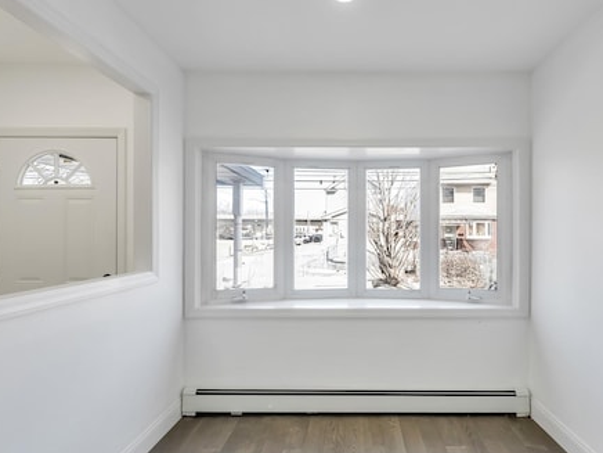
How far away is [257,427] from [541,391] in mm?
1915

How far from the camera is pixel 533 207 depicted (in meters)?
2.66

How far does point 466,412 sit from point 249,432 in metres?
1.49

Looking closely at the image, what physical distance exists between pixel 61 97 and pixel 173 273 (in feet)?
4.91

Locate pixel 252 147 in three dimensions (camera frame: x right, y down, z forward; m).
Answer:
(-0.34, -0.57, 2.98)

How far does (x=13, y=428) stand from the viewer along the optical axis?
159 cm

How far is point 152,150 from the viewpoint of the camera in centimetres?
257

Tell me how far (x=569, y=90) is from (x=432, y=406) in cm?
224

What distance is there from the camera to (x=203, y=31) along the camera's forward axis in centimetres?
243

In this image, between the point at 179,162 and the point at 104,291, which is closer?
the point at 104,291

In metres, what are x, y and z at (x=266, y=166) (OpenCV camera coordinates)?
(-0.27, -0.48, 3.36)

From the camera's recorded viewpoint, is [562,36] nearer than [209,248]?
Yes

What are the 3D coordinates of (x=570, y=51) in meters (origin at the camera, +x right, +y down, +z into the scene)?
(1.57, -1.02, 2.16)

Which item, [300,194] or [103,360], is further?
[300,194]

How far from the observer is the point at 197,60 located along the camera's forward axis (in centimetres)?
284

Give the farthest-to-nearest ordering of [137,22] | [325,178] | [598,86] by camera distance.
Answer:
[325,178]
[137,22]
[598,86]

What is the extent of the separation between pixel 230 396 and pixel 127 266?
1.17 m

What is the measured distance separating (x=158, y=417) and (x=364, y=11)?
2.66 m

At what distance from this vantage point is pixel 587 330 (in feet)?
6.56

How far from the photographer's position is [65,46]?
1958 millimetres

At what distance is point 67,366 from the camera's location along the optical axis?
72.7 inches

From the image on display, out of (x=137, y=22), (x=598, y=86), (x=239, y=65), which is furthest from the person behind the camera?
(x=239, y=65)

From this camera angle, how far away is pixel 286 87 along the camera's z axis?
9.65 ft
